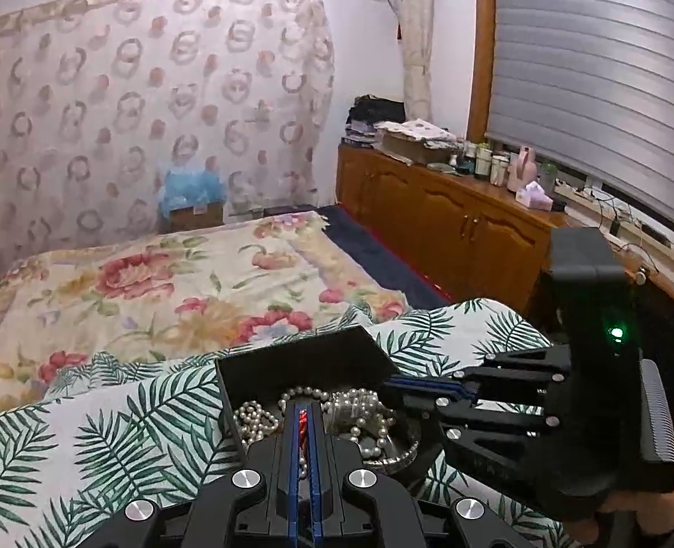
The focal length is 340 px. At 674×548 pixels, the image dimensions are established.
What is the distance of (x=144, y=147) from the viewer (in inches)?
63.50

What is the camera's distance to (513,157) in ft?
5.13

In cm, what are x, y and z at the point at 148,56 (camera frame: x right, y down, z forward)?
(-95.5, -123.6, 138.4)

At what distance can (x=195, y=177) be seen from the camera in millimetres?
1822

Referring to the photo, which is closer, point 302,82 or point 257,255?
point 257,255

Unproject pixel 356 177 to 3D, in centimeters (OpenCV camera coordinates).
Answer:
(13.3, -61.9, 214.6)

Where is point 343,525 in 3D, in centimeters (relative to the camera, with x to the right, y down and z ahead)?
(0.3, 5.5, 6.1)

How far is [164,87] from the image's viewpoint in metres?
1.53

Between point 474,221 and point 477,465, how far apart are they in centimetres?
146.5

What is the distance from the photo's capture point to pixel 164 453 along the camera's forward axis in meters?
0.21

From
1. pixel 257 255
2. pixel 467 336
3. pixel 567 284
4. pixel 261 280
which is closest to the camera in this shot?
pixel 567 284

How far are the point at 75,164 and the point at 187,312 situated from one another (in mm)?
1388

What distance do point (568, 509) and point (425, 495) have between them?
0.15 meters

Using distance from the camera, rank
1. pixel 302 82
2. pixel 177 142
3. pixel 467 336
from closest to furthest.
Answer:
pixel 467 336, pixel 177 142, pixel 302 82

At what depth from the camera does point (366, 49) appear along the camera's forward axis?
197.4cm

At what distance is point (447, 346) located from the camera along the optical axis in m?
0.37

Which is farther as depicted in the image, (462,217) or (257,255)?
(462,217)

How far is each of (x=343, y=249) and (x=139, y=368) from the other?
2.711 ft

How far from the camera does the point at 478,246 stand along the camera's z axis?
144.0cm

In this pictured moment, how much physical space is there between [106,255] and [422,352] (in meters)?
1.17

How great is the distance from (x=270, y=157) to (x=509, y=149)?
4.608ft

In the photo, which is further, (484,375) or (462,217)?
(462,217)

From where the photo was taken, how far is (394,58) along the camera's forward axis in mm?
2070
